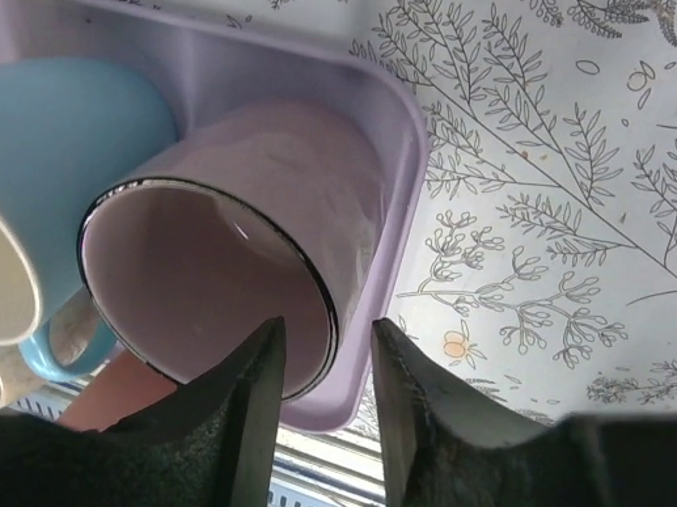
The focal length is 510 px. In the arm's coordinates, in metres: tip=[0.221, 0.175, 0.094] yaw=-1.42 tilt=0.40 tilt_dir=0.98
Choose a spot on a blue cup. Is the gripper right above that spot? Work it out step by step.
Blue cup: pixel (18, 143)
Going straight down, the gripper lands at: (335, 313)
Error right in the image ≈ -0.097 m
Error up in the image ≈ 0.044 m
Image right, in the arm's axes = (cos(yaw), sin(yaw)) = (cos(-1.42), sin(-1.42)) = (0.150, -0.989)
Image up, in the arm's axes = (-sin(yaw), cos(yaw)) = (0.989, 0.150)
Move = error right × image right + error up × image up = -0.097 × (0.150, -0.989) + 0.044 × (0.989, 0.150) = (0.029, 0.103) m
New position = tip + move = (0.221, 0.175) + (0.029, 0.103) = (0.250, 0.278) m
Distance to move = √(0.029² + 0.103²) = 0.107 m
Lined up (within 0.02 m)? 0.107 ≥ 0.02, so no
